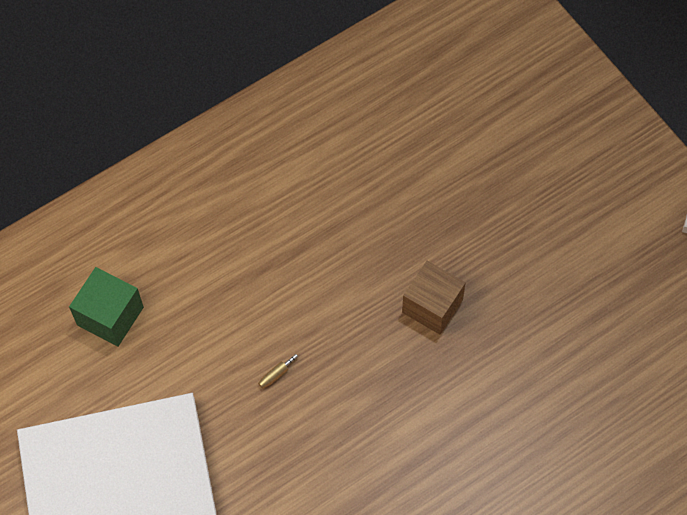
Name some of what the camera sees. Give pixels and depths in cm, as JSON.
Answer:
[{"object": "cube", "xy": [106, 306], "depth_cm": 130.0}]

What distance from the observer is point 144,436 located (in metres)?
1.275

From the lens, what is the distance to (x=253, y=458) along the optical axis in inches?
50.70

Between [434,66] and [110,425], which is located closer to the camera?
[110,425]

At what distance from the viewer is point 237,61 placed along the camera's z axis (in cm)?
224.8

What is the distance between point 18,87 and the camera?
2.233 metres

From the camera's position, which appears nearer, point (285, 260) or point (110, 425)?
point (110, 425)

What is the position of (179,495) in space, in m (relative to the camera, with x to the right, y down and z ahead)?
(-0.132, 0.193, 1.254)

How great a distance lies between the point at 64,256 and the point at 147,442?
19.8 centimetres

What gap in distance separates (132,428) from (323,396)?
0.162 metres

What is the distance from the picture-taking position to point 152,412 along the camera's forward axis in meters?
1.284

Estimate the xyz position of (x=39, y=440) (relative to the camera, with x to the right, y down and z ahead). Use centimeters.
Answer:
(-25.0, 15.0, 127.5)

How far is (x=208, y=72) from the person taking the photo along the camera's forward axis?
2241mm

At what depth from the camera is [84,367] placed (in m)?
1.323

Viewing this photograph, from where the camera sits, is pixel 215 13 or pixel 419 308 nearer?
pixel 419 308

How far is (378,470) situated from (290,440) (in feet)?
0.255

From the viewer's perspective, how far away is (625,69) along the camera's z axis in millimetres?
2236

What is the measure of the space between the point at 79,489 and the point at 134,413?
7.6 cm
